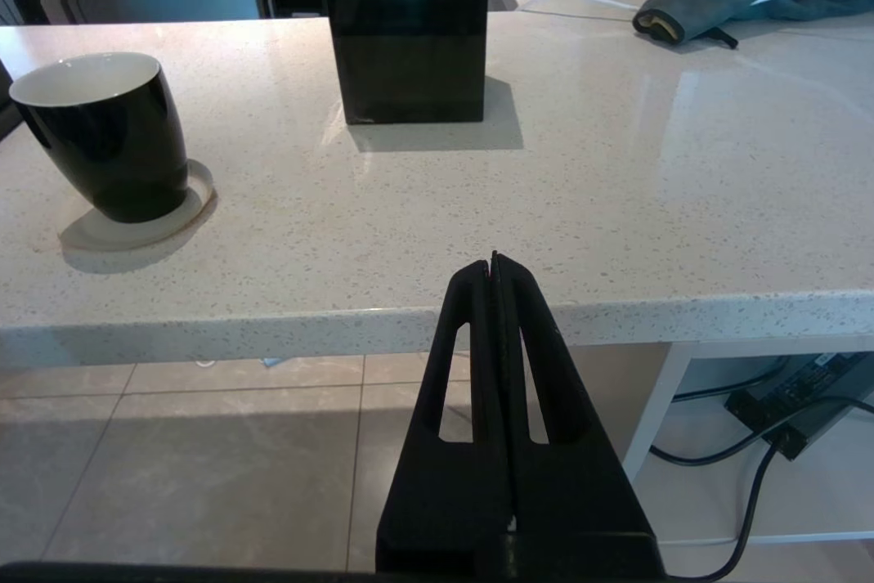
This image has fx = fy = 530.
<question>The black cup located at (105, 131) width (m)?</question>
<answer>~0.084 m</answer>
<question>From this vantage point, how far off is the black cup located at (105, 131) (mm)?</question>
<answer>~322 mm</answer>
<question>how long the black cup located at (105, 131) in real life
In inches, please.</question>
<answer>~4.6 in</answer>
